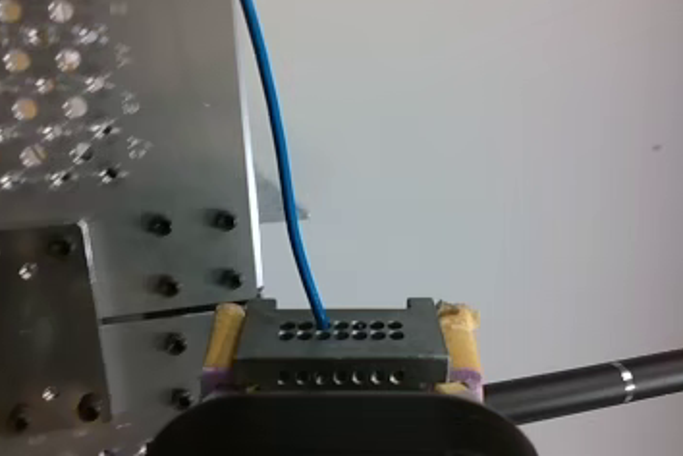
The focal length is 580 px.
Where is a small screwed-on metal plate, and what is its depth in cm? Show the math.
Location: (39, 362)
Opposite edges: (22, 230), (50, 429)
Apparent span = √((50 - 22)² + (429 - 230)²) = 201 px
True span ≈ 9.5 cm
Depth = focal length · true span / apparent span = 580 · 9.5 / 201 = 27.4 cm
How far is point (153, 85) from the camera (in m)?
0.260
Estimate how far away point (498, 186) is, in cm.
36.3
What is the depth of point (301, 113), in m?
0.319
